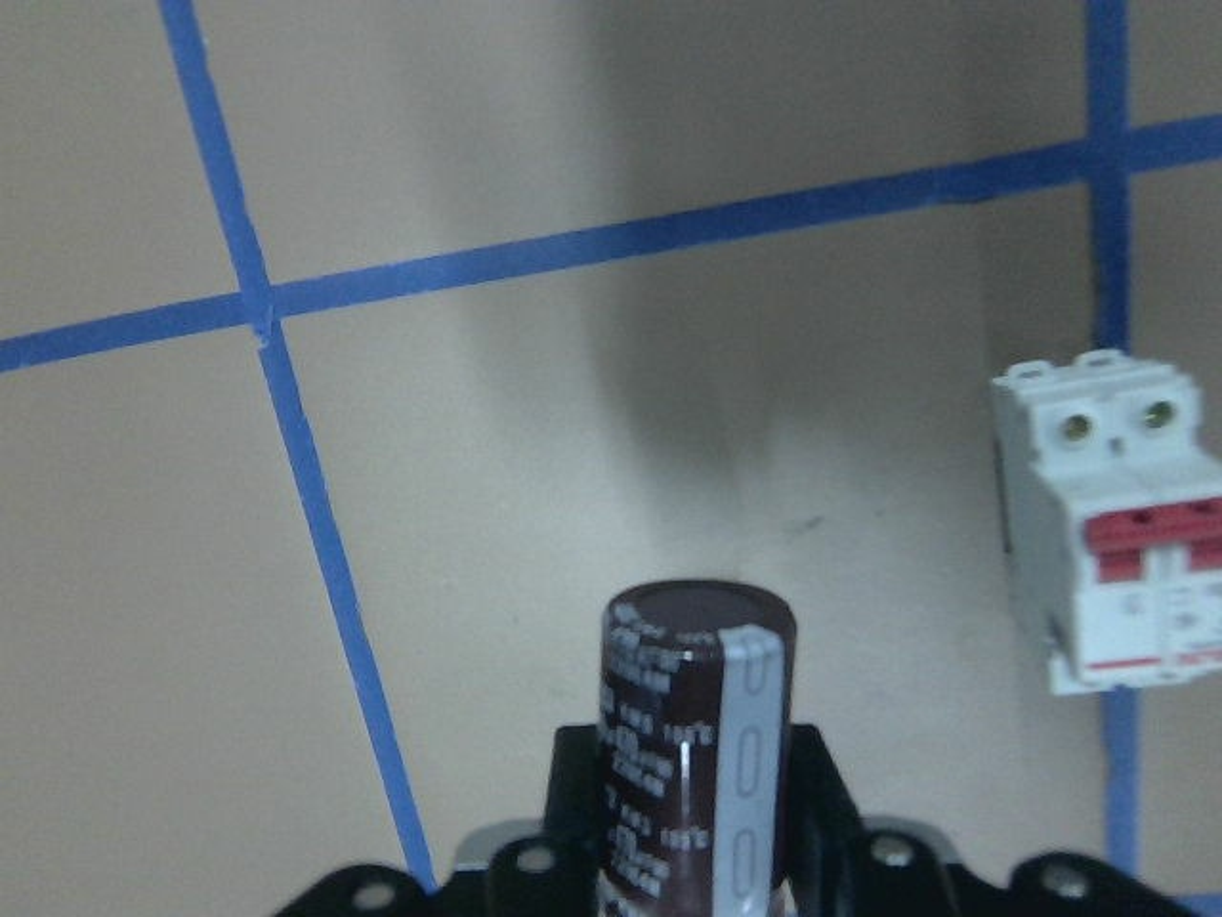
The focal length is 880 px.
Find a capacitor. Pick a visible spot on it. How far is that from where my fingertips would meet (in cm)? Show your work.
Where the fingertips would meet: pixel (684, 778), depth ~ 16.0 cm
Capacitor: pixel (697, 650), depth ~ 13.3 cm
Forward = object depth - fingertip depth = 13.3 - 16.0 = -2.7 cm
Right of the fingertips ~ 0.0 cm
Down from the fingertips ~ -2.9 cm
Straight-line distance = sqrt(forward**2 + right**2 + down**2) = sqrt((-2.7)**2 + 0.0**2 + (-2.9)**2) = 4.0 cm
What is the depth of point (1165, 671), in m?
0.185
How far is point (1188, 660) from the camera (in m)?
0.183
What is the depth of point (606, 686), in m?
0.144
